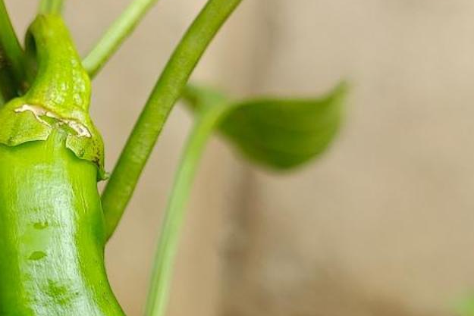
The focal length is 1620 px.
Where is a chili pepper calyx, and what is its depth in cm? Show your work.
Pixel: (50, 98)
Edge pixels: (44, 139), (58, 15)
Size in the image = sqrt((58 - 44)^2 + (139 - 15)^2) = 125 px
Real size ≈ 1.7 cm
Distance from the camera = focal length * real size / size in the image = 1620 * 1.7 / 125 = 22.0 cm
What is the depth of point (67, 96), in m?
0.220
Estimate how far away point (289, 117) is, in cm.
33.4
